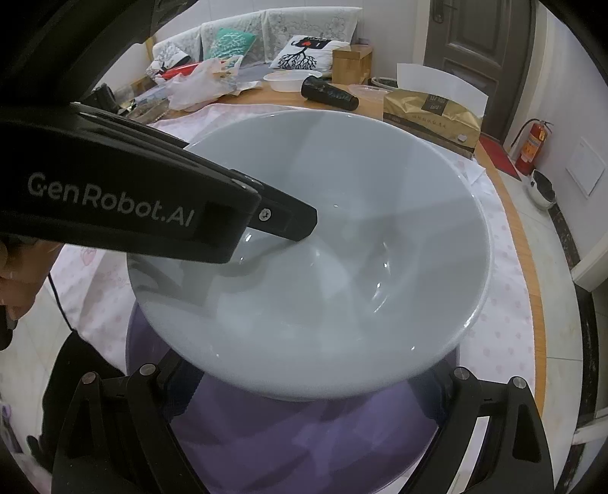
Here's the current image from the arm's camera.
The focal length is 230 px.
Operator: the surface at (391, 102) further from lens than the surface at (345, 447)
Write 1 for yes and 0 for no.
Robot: 1
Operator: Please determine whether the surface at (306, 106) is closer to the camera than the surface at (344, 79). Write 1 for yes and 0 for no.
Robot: 1
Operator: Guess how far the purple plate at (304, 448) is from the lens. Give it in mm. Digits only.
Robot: 108
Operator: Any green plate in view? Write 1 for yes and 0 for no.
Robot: 0
